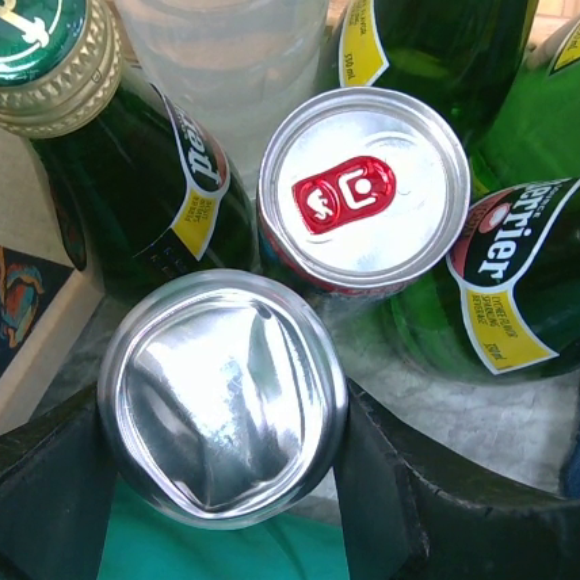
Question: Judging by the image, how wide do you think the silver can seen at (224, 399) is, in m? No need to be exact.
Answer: I'd say 0.05 metres.

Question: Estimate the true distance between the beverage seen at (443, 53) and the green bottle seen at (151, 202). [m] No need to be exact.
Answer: Best guess: 0.09 metres.

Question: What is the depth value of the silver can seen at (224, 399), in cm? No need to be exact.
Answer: The depth is 11 centimetres.

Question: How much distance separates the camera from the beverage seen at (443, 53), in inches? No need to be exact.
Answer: About 6 inches from the camera.

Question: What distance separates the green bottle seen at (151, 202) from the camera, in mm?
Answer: The camera is 132 millimetres from the green bottle seen at (151, 202).

